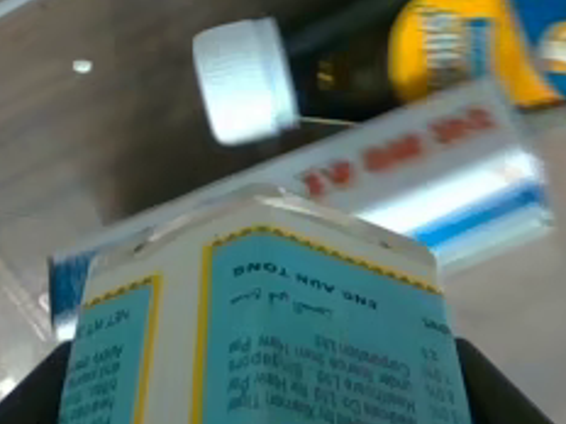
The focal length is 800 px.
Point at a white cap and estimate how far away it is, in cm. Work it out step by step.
Location: (240, 59)
Edge pixels: (231, 26), (259, 137)
Apparent span = sqrt((259 - 231)^2 + (137 - 26)^2) = 114 px
True span ≈ 2.8 cm
Distance from the camera = focal length * true span / apparent span = 800 * 2.8 / 114 = 19.6 cm
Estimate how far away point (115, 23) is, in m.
0.220
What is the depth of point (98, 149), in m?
0.231
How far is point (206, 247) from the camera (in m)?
0.082
